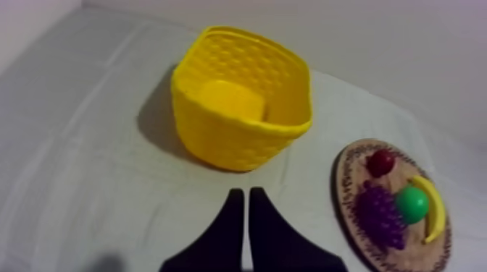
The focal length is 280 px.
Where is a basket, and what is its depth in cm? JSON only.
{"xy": [232, 141], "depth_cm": 35.0}
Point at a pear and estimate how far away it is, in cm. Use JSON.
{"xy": [411, 204], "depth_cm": 42.0}
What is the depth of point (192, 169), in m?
0.396
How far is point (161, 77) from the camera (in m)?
0.503
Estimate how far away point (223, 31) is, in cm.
46.2
